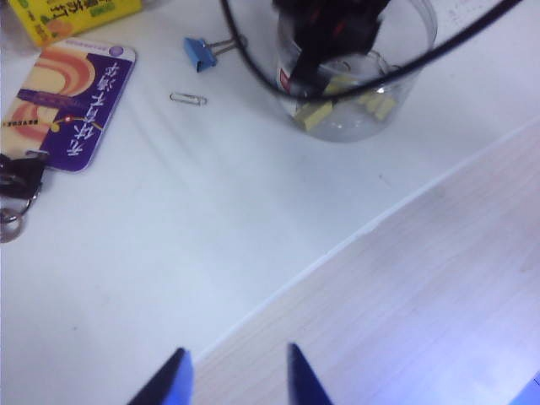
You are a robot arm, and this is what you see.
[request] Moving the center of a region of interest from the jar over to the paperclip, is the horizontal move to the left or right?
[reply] left
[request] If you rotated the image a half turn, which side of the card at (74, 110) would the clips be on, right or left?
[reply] left
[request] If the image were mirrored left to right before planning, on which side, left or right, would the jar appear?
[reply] left
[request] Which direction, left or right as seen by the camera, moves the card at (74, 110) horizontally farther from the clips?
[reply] left
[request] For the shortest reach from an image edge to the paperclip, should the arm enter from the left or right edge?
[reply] left
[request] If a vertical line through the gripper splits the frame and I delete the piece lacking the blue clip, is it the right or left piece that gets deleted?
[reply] right
